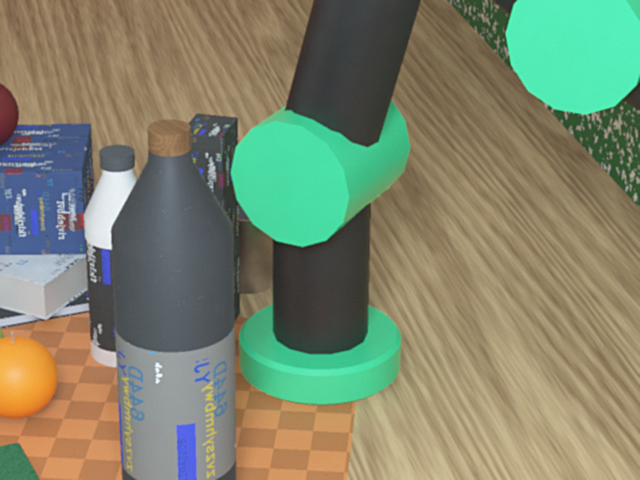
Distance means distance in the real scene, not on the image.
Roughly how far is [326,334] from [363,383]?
0.170ft

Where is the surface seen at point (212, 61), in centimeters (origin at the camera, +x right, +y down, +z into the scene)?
(-13.7, -22.7, 229.7)

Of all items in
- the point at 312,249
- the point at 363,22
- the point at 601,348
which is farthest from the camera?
the point at 601,348

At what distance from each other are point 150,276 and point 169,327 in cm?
4.2

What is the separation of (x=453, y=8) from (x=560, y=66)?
46.32 inches

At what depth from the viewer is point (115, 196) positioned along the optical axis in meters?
1.53

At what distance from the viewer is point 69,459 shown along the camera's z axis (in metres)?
1.45

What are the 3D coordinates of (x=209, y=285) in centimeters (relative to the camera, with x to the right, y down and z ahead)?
(-7.8, 3.2, 128.2)

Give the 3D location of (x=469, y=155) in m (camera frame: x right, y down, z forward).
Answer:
(0.168, -0.095, 2.027)

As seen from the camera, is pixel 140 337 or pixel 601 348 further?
pixel 601 348

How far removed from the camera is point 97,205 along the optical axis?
1.53 metres

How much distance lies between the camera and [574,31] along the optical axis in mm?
1322

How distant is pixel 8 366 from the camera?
4.829ft

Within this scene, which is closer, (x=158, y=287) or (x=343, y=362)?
(x=158, y=287)

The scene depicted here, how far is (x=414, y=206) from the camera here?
1.90 metres

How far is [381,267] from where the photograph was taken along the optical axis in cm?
176.9

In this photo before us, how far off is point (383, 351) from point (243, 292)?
217 mm

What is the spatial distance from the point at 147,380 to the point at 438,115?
90.5 centimetres

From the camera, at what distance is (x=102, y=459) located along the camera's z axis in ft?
4.76

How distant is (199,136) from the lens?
155.7 centimetres

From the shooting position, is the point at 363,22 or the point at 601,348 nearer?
the point at 363,22

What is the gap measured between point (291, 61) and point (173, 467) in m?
1.04

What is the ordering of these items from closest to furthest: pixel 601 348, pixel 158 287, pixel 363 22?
pixel 158 287, pixel 363 22, pixel 601 348
